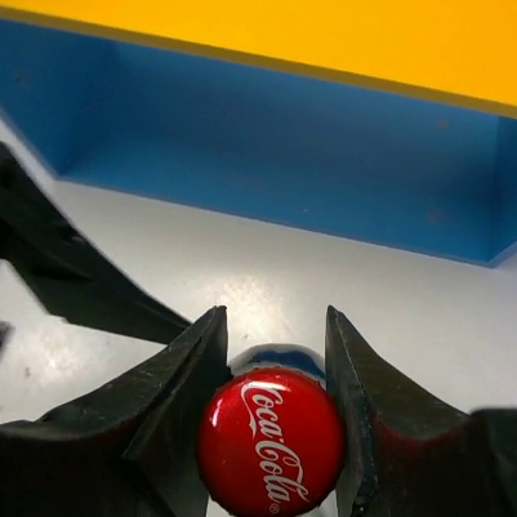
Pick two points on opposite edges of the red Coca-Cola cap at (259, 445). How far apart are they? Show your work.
Real size ≈ 2.5 cm
Edge pixels: (197, 445), (343, 445)
Size in pixels = 343 − 197 = 146 px
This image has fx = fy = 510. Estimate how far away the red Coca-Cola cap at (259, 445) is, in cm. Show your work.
Depth = focal length × real size / size in pixels = 510 × 2.5 / 146 = 8.7 cm
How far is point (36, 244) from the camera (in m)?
0.176
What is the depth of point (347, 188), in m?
0.581
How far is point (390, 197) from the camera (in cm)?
57.9
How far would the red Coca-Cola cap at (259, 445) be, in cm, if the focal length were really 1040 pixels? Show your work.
Depth = focal length × real size / size in pixels = 1040 × 2.5 / 146 = 17.8 cm
